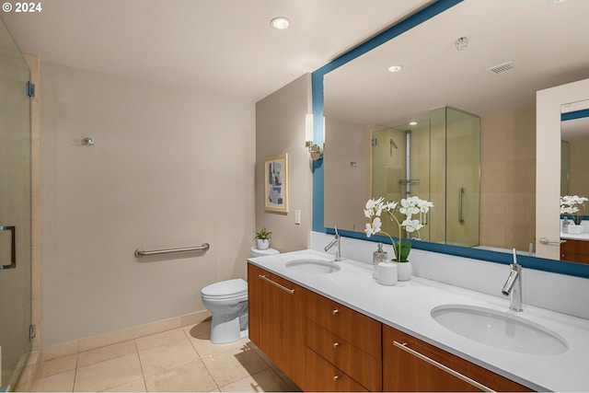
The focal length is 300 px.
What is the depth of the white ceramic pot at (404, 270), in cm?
160.7
